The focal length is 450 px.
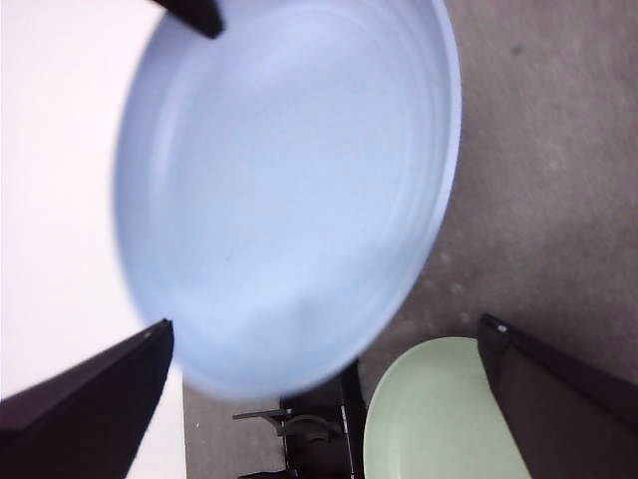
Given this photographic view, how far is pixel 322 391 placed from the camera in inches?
16.76

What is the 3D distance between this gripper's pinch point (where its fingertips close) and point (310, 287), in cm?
8.5

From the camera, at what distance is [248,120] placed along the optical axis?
0.250 m

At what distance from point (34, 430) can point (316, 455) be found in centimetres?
38.8

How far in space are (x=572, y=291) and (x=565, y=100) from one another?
121 mm

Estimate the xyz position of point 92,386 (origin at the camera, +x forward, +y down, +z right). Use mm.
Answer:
(92, 30, -48)

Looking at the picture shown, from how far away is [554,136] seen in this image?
29.2 cm

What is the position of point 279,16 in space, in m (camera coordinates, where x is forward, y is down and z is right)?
(0.236, -0.116, -0.024)

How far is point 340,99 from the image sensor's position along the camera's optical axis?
21.9cm

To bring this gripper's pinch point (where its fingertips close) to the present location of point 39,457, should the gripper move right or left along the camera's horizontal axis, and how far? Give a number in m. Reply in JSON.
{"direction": "left", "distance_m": 0.050}

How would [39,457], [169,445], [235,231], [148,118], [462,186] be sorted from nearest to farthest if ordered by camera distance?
[39,457], [235,231], [148,118], [462,186], [169,445]

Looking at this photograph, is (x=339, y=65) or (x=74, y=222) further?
(x=74, y=222)

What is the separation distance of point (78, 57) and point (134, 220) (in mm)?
710

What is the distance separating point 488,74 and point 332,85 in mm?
167

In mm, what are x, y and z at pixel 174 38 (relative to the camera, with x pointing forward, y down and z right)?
(259, -115, -86)

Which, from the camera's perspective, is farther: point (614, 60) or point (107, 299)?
point (107, 299)

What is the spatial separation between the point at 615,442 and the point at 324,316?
139 millimetres

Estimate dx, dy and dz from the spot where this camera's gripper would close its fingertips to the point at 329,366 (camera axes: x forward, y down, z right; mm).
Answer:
(65, 29, 1)

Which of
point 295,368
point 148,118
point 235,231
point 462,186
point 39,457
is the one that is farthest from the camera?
point 462,186

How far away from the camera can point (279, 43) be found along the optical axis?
0.238 m

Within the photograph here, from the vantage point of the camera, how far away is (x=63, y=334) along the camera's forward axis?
2.156 feet

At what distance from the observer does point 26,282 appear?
651 millimetres

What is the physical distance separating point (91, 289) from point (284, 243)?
58.3 centimetres

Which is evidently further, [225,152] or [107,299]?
[107,299]

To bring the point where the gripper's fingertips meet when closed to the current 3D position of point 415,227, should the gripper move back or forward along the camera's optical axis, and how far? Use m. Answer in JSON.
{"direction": "forward", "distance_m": 0.052}

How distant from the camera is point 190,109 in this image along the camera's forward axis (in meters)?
0.268

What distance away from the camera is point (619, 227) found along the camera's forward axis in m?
0.259
